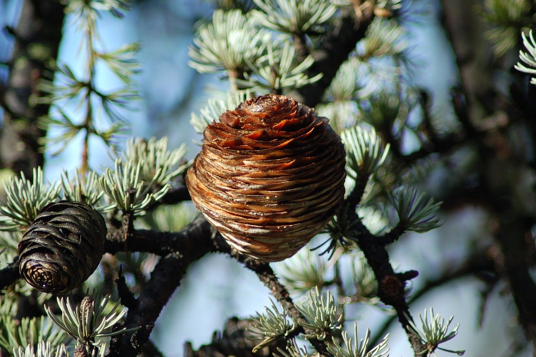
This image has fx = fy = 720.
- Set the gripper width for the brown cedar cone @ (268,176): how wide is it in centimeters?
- approximately 5.9 cm
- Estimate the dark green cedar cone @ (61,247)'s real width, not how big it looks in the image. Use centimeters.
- approximately 3.0 cm
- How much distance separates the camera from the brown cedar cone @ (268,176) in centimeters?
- approximately 27.8 cm
